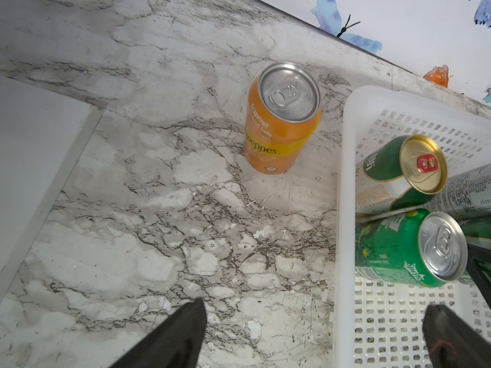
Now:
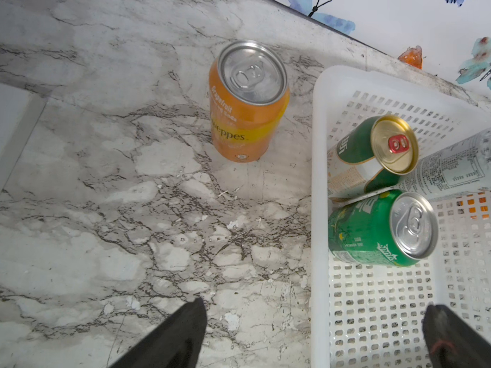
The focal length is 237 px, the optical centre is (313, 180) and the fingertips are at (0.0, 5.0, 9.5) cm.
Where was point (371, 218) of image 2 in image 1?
[398, 236]
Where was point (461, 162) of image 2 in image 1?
[490, 185]
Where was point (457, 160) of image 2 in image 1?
[485, 183]
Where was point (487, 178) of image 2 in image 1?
out of view
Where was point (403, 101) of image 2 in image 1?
[431, 120]
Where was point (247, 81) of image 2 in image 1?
[283, 100]
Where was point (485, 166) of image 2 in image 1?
out of view
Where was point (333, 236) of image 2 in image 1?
[357, 251]
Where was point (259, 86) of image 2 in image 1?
[294, 105]
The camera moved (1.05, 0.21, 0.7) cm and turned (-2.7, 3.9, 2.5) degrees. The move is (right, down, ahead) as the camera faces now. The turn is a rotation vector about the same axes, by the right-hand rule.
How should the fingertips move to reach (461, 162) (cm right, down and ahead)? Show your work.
Match in image 1: (490, 185)
Lens distortion: small
Corrected for the turn = (490, 185) rotated by (2.7, -3.9, -2.5) degrees = (466, 167)
Shift in x = 466 - 461 = 5 px, too small to triangulate
Depth ≈ 24.2 cm
Right of the camera = (x - centre x) * depth / focal length = (461 - 313) * 24.2 / 237 = 15.1 cm
Down from the camera = (y - centre y) * depth / focal length = (162 - 180) * 24.2 / 237 = -1.8 cm
Offset = (right, down, depth) - fingertips = (15.1, -1.8, 24.2) - (0.0, 5.0, 9.5) = (15.1, -6.8, 14.7) cm
Between the fingers? no
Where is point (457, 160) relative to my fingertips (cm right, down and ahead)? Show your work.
Match in image 1: (485, 183)
Lens distortion: small
Corrected for the turn = (485, 183) rotated by (2.7, -3.9, -2.5) degrees = (461, 165)
Shift in y = 165 - 160 = 5 px, too small to triangulate
Depth ≈ 24.7 cm
Right of the camera = (x - centre x) * depth / focal length = (457 - 313) * 24.7 / 237 = 15.0 cm
Down from the camera = (y - centre y) * depth / focal length = (160 - 180) * 24.7 / 237 = -2.1 cm
Offset = (right, down, depth) - fingertips = (15.0, -2.1, 24.7) - (0.0, 5.0, 9.5) = (15.0, -7.1, 15.2) cm
Between the fingers? no
